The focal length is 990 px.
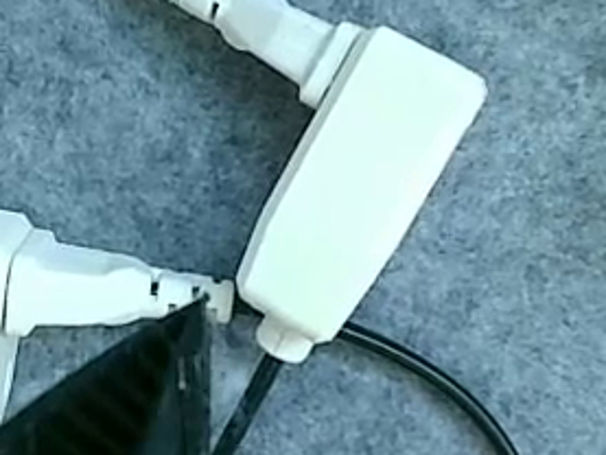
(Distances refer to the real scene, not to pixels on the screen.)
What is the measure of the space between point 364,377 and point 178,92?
0.062 meters

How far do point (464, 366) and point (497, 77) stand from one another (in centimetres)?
5.2

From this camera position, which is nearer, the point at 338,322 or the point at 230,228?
the point at 338,322

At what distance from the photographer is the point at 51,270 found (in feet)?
0.527

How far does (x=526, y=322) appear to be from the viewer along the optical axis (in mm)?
180

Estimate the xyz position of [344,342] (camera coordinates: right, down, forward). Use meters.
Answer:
(0.008, 0.021, 0.183)

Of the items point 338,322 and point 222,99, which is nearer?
point 338,322

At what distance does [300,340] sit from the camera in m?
0.161

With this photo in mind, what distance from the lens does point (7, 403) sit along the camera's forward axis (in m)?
0.190

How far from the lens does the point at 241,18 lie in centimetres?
15.4

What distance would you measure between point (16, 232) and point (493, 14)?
9.0 centimetres

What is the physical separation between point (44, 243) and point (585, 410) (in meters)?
0.101

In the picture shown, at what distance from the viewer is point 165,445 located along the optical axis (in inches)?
4.44

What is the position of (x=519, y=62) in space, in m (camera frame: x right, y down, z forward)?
(0.037, -0.028, 0.170)

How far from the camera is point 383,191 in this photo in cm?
14.7

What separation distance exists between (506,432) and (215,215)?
0.066 m

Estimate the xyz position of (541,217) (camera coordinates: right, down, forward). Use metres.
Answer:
(0.042, -0.002, 0.176)

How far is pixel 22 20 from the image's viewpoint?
0.173 m

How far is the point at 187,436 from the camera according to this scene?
0.123 m

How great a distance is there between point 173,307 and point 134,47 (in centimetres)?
4.6
